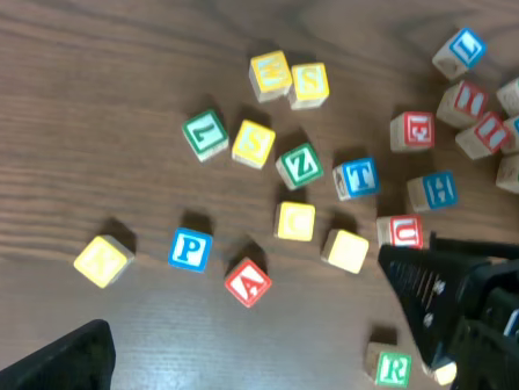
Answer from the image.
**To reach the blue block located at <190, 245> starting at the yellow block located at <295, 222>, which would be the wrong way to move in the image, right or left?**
Right

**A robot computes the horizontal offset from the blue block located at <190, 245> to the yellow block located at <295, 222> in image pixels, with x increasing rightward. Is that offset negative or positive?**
Positive

